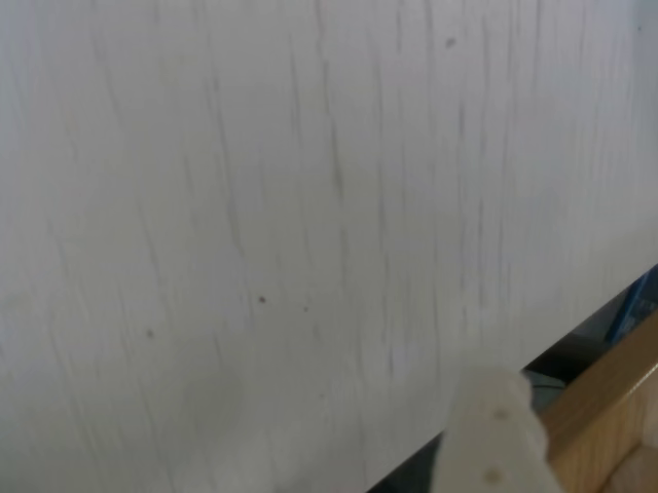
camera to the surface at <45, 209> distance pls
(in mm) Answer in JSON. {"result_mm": 188}
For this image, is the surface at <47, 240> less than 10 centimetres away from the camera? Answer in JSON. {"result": false}
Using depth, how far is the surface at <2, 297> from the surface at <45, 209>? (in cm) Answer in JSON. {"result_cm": 2.9}
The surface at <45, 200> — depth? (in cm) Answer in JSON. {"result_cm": 18.7}
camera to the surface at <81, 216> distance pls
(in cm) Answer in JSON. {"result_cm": 19.4}
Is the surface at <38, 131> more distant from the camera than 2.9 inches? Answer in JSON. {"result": true}
